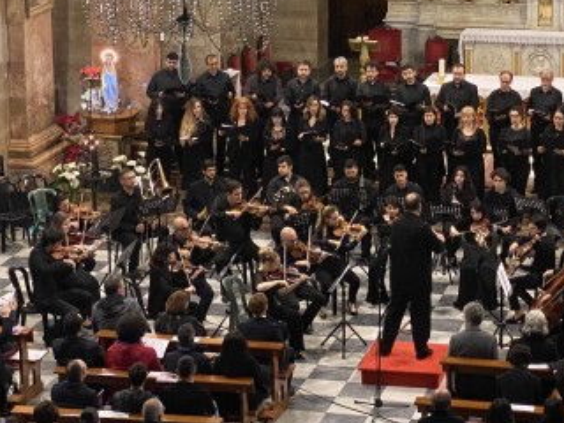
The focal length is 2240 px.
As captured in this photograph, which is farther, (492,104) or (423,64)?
(423,64)

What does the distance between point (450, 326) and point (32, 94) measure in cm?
732

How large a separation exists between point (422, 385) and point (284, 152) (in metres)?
5.63

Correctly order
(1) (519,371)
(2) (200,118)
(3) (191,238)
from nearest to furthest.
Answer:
(1) (519,371)
(3) (191,238)
(2) (200,118)

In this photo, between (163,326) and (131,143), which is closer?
(163,326)

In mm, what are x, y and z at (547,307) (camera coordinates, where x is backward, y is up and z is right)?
(-20539, -885, 2444)

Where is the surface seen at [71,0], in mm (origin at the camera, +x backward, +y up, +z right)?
(-28566, 2670, -2667)

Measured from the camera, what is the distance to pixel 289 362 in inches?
787

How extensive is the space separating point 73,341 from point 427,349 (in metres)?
3.77

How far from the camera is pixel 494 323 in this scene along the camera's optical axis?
880 inches

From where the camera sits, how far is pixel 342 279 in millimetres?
21678

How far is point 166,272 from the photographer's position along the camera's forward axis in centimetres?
2159

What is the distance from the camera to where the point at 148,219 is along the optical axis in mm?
23922

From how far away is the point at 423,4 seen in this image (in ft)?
103

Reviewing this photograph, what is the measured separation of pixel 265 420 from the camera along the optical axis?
1951 cm

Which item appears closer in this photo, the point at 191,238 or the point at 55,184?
the point at 191,238

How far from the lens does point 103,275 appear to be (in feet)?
79.8

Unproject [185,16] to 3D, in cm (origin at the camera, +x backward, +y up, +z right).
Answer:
(-2071, 179, -88)

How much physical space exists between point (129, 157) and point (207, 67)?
5.49 ft

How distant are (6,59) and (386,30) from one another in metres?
6.50

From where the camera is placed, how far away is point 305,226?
22.8m

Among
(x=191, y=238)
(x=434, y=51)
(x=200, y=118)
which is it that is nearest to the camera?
(x=191, y=238)

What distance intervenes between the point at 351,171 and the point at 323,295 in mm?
2452
